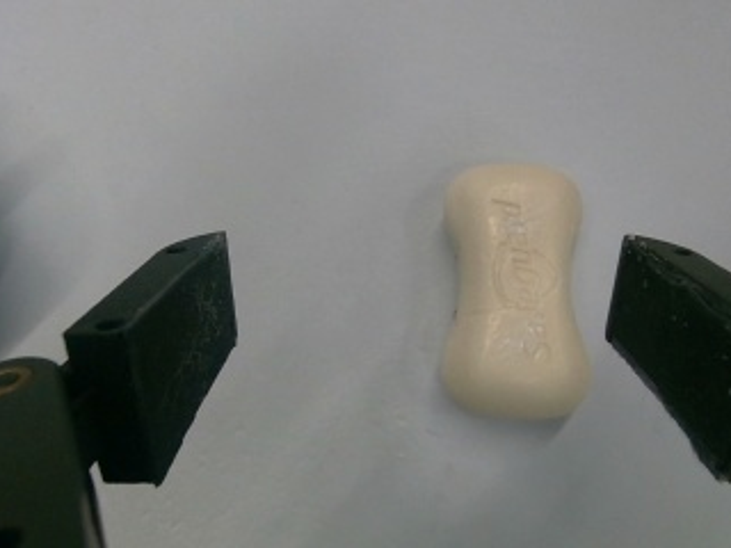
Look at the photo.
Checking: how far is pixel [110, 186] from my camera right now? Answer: ~225 millimeters
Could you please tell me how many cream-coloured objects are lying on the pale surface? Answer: There is one cream-coloured object on the surface.
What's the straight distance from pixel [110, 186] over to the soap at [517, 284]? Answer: ~180 millimeters
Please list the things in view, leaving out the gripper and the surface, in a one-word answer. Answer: Soap
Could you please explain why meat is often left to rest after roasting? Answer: Resting lets the juices settle back through the meat, so less is lost when it is carved.
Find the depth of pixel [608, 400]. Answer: ~183 millimeters
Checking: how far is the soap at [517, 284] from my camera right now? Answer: ~166 millimeters
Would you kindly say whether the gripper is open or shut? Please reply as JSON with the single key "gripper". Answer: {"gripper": "open"}
